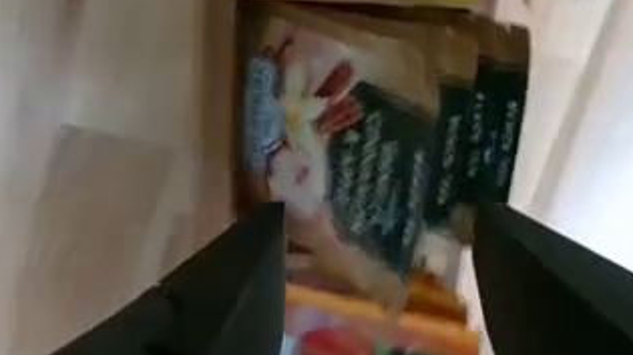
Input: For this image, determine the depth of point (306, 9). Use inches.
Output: Close to 6.5 in.
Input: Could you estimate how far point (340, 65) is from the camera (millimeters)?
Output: Its depth is about 164 mm.
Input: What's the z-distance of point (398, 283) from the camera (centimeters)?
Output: The camera is 17.2 cm from point (398, 283).
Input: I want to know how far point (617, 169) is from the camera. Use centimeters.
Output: Looks like 26.4 cm.
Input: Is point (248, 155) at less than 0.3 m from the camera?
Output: yes
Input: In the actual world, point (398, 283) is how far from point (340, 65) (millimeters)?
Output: Looks like 59 mm.
